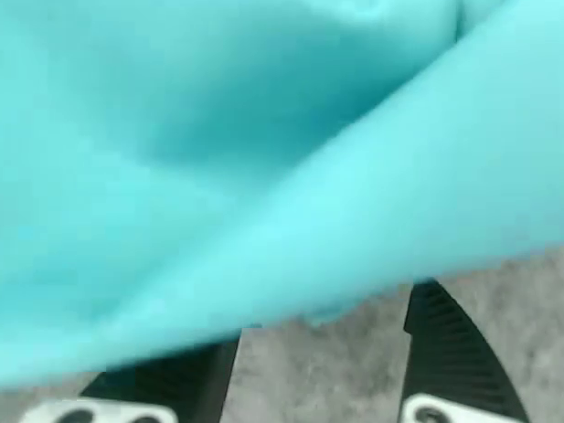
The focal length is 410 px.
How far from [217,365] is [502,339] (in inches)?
4.33

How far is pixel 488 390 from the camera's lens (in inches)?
3.10

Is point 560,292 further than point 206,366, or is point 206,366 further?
point 560,292

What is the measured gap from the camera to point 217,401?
0.308 ft

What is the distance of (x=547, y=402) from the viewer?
0.16 meters

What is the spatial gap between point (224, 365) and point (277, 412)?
6.9 centimetres

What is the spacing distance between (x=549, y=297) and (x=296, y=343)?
90 millimetres

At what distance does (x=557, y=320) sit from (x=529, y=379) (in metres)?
0.03

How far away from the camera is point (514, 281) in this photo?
0.460 feet

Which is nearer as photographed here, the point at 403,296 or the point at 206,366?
the point at 206,366

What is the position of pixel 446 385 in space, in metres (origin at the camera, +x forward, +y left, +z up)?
(0.081, -0.032, -0.034)

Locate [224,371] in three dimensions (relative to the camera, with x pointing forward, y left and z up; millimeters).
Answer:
(101, 14, -39)

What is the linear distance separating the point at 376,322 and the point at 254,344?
0.142ft

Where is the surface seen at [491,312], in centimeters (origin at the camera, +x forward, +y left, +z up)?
(14.4, -7.3, -3.6)

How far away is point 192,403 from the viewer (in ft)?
0.26

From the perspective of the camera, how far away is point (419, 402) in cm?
7.6

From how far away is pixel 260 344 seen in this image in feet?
0.48

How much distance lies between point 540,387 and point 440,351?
0.10m

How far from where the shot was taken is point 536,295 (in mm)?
142

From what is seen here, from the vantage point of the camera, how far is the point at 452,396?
3.07 inches
